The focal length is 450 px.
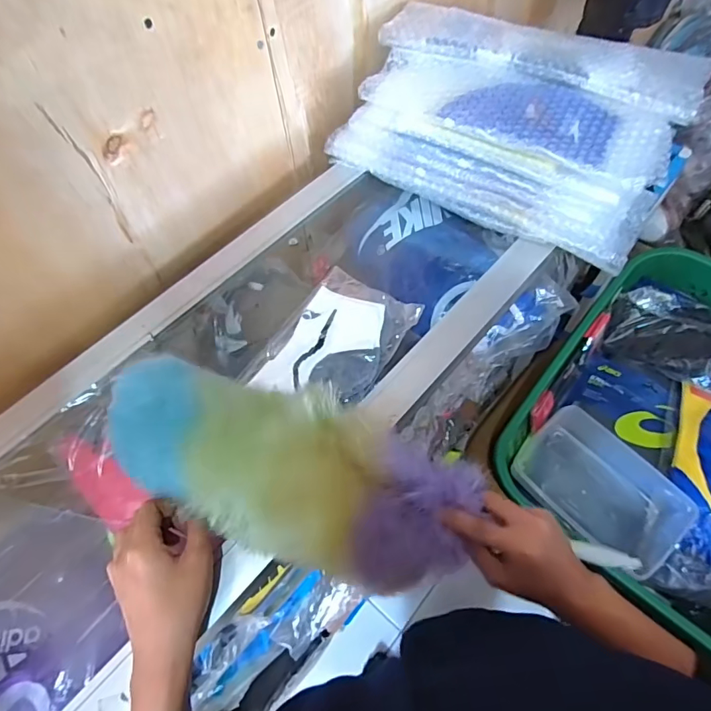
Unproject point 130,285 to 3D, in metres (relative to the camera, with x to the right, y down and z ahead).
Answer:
(-0.280, -0.087, 0.564)

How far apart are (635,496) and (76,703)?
2.442ft

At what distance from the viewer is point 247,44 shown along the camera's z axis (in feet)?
1.624

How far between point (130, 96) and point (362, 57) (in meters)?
0.335

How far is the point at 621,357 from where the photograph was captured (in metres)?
0.831

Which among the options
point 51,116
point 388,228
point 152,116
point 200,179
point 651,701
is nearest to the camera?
point 651,701

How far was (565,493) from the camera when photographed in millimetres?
725

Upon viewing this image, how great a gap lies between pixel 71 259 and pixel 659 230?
4.580 feet

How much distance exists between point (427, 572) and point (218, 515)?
0.173 meters

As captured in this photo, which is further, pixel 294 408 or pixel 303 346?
pixel 303 346

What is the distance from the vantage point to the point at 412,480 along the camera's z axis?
1.205 ft

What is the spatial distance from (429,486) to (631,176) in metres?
0.363

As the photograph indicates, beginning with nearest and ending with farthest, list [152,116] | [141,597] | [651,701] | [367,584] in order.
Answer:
[651,701], [141,597], [367,584], [152,116]

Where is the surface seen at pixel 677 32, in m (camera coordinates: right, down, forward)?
(0.733, -0.735, 1.041)

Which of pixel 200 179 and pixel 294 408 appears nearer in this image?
pixel 294 408

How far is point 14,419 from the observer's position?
0.463m

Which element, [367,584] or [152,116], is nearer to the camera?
[367,584]

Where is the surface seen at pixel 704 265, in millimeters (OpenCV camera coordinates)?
(617, -160, 807)

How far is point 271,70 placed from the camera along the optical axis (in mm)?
533

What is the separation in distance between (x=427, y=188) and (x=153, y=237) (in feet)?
1.106

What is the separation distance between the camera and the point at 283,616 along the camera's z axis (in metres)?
0.762

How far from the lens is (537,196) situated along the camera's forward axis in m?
0.497

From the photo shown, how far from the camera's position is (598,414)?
77.6cm
